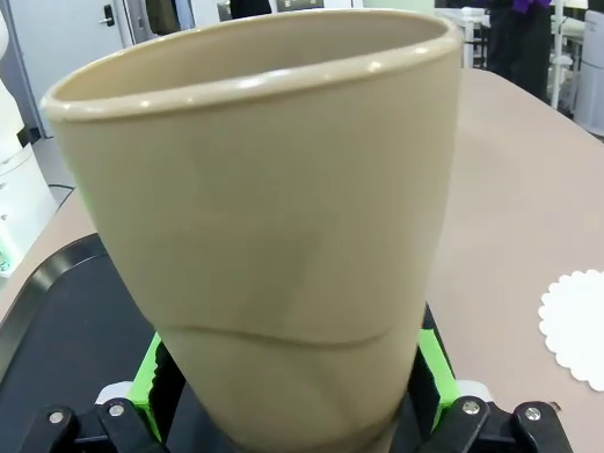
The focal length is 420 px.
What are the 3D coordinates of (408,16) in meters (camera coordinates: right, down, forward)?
(0.025, -0.048, 0.086)

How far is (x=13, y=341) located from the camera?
220 millimetres

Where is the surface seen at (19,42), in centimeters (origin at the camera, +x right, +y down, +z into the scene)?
(-263.4, -172.5, 303.1)

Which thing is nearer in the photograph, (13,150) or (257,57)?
(257,57)

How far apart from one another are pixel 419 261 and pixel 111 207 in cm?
5.4

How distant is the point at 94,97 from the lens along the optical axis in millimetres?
81

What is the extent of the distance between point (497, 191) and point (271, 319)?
30.0 cm

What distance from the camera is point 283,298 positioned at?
6.7 centimetres

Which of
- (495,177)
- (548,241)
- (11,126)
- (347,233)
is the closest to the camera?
(347,233)

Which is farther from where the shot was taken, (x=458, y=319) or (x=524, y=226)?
(x=524, y=226)

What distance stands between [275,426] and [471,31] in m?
2.81

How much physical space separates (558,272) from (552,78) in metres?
2.65

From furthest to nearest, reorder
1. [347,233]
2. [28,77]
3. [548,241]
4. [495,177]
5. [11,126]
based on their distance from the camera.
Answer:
[28,77]
[11,126]
[495,177]
[548,241]
[347,233]

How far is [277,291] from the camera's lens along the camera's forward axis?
0.07 meters

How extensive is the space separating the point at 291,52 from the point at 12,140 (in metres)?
0.54

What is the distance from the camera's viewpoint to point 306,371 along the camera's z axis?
3.18 inches

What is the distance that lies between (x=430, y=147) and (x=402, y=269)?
0.91 inches

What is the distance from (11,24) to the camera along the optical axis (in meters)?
2.93

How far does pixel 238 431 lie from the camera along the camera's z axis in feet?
0.34

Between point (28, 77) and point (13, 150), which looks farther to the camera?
point (28, 77)

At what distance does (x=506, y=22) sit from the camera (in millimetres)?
1638

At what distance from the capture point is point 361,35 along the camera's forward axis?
99 millimetres

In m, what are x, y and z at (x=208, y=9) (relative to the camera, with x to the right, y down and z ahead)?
(-0.803, -1.875, 3.243)
